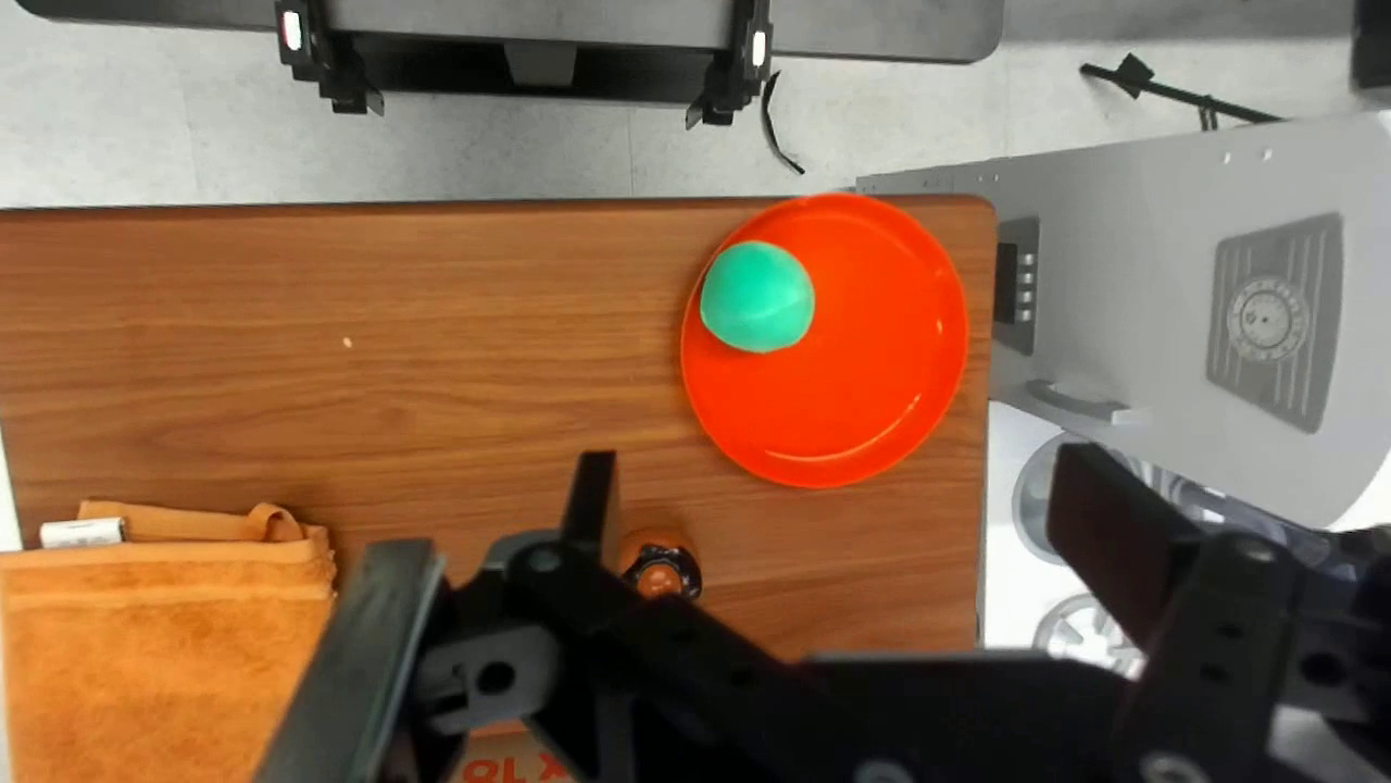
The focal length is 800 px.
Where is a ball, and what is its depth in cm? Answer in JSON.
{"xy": [756, 296], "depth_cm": 44.4}
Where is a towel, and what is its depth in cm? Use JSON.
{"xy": [164, 653], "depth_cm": 46.3}
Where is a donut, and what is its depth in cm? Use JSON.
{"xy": [662, 564], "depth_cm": 51.0}
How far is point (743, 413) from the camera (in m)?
0.517
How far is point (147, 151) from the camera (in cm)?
107.8
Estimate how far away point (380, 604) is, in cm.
10.2
